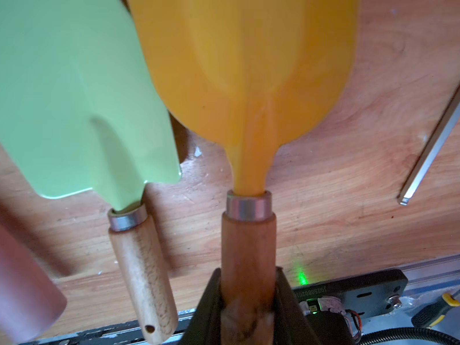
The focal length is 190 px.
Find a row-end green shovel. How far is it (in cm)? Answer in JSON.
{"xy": [73, 110], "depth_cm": 8.9}
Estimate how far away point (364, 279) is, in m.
0.195
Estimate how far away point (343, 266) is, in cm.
17.8
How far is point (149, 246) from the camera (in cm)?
11.5
